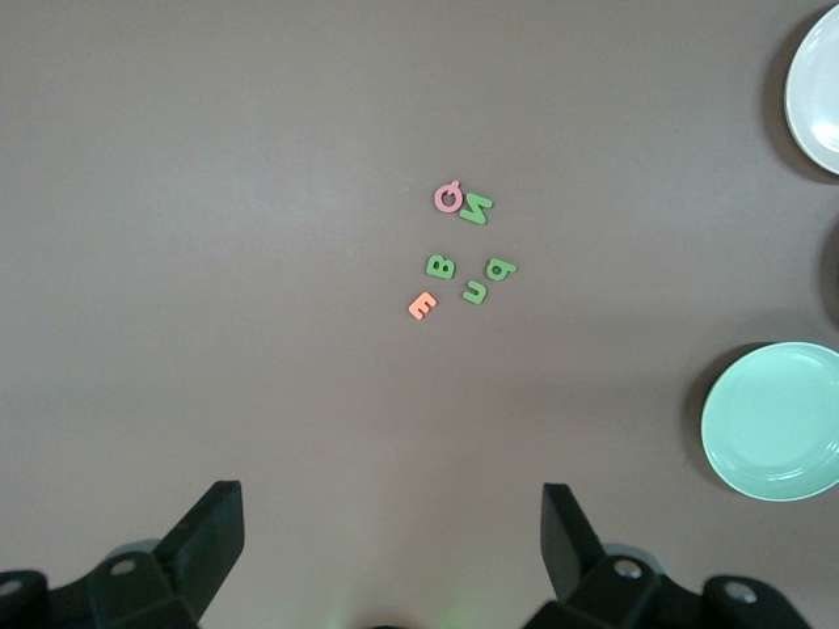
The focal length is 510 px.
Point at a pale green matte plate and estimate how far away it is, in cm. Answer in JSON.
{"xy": [770, 416], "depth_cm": 62.5}
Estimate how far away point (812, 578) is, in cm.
65.5
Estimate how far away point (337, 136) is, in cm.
60.6
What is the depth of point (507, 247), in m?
0.614
